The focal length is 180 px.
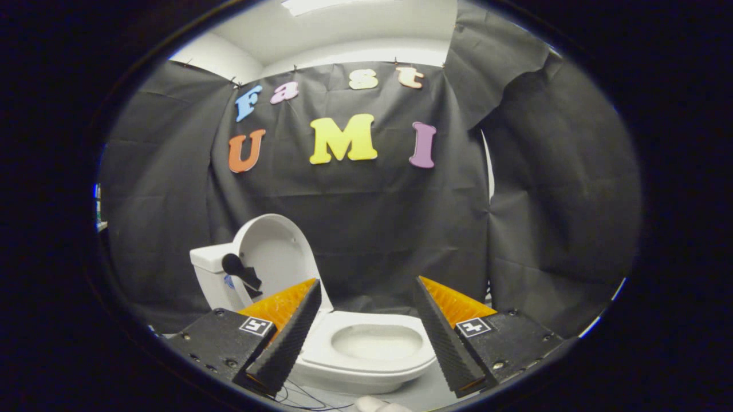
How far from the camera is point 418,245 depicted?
43.71 inches

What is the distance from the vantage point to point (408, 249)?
1.114m

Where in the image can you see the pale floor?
[423,394]

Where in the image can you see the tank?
[209,274]

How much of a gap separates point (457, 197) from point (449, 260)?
0.462m

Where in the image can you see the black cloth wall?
[366,217]

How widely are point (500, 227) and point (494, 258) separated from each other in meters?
0.212

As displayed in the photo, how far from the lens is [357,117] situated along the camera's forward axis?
101.8 cm

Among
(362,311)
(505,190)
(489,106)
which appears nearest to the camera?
(489,106)

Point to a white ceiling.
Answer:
[343, 28]

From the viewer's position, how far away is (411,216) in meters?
1.092

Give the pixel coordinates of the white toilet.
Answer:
(366,349)

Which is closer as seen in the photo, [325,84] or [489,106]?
[489,106]

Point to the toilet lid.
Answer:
(277, 257)

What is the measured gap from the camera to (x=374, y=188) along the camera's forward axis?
105.8 centimetres

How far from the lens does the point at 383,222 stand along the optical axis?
1.097 metres

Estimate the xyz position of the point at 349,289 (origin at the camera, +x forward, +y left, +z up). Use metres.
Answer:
(1.146, 0.151, -0.634)

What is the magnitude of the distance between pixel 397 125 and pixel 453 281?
1193 mm

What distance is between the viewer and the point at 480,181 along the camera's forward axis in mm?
909

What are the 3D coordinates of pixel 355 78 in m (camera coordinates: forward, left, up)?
(1.014, 0.116, 1.098)

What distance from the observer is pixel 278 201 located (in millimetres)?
1084

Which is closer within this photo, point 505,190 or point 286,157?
point 505,190

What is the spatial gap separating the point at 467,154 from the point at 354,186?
0.700 meters
